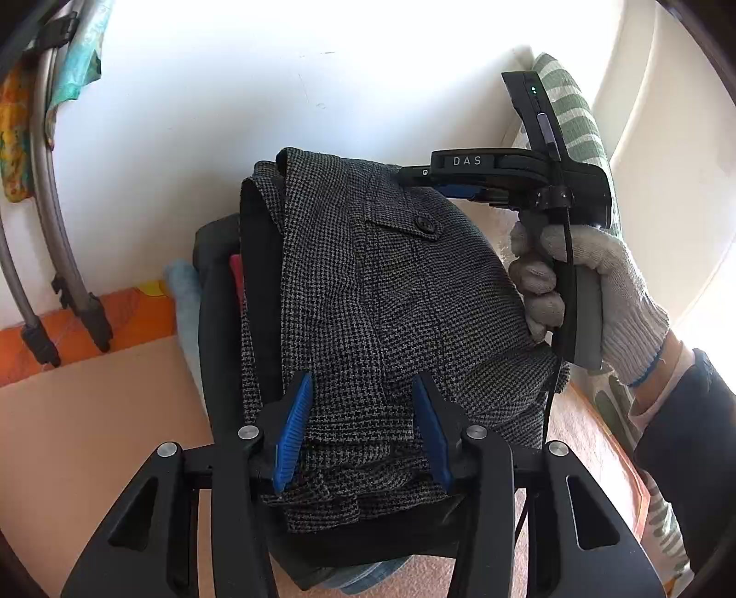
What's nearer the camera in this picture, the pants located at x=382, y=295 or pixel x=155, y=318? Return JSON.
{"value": "pants located at x=382, y=295"}
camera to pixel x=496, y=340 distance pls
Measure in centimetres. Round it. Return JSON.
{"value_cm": 15}
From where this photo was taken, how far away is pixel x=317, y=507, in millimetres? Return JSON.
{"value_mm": 92}
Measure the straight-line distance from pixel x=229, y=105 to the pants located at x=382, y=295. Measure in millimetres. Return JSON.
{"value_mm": 197}
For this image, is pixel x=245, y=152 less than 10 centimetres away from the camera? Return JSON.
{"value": false}
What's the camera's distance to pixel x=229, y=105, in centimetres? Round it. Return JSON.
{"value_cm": 17}
